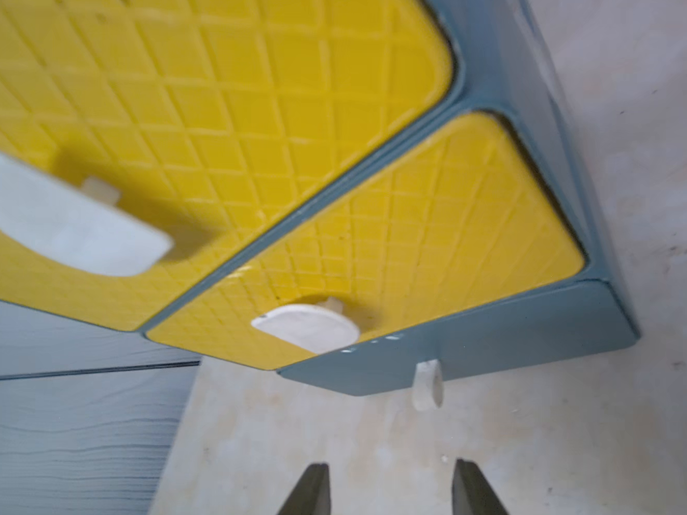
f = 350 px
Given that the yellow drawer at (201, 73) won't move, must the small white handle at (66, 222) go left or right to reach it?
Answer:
Right
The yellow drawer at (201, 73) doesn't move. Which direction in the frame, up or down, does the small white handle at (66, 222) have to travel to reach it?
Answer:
Up
